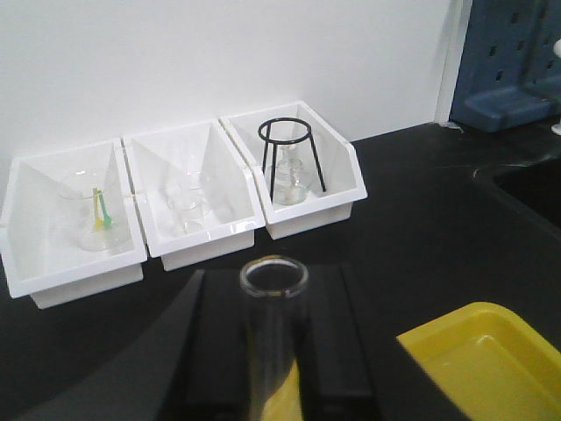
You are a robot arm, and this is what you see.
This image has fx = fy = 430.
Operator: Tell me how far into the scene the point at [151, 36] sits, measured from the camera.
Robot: 629 millimeters
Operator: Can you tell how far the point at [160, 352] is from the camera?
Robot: 79 millimeters
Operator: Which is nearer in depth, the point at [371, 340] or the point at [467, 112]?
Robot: the point at [371, 340]
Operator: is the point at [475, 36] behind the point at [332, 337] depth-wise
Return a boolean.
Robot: true
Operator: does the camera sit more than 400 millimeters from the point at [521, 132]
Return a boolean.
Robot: true
